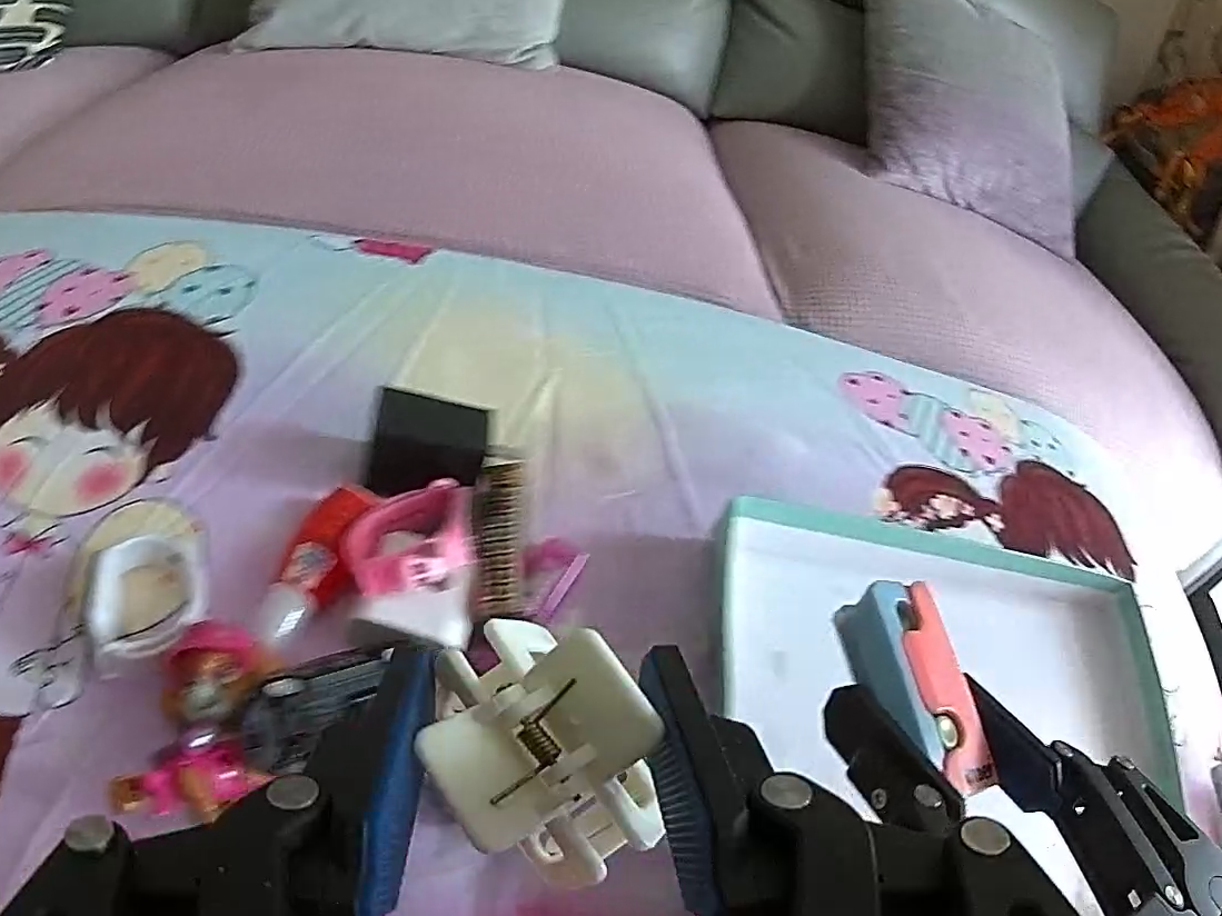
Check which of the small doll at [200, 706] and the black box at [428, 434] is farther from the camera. The black box
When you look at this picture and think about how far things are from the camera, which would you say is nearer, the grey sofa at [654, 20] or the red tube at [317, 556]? The red tube
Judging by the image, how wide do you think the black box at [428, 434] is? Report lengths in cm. 5 centimetres
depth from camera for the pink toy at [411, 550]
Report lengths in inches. 9 inches
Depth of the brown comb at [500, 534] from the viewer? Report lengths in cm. 27 centimetres
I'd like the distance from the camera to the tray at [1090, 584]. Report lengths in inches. 12 inches
